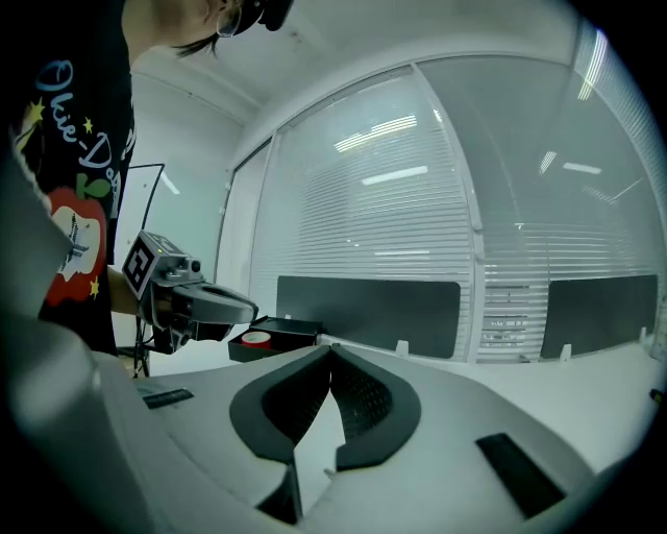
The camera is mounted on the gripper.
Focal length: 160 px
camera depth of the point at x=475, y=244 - 0.39 meters.
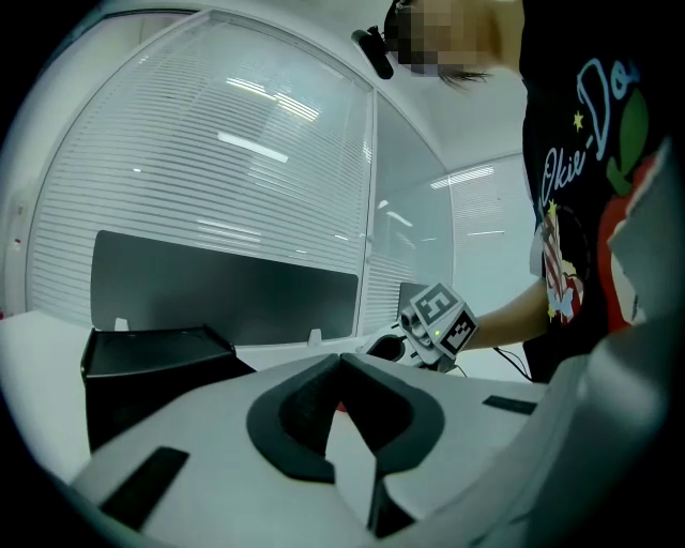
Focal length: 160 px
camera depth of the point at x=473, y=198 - 1.30 meters.
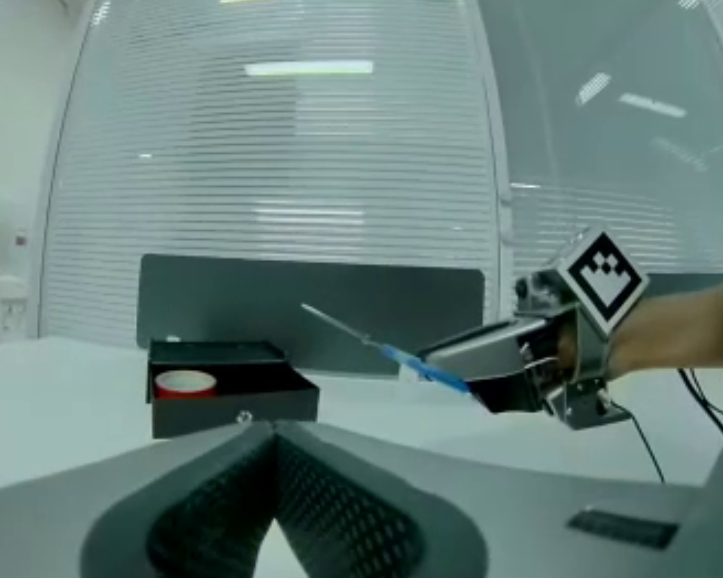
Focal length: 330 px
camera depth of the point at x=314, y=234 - 0.75 meters.
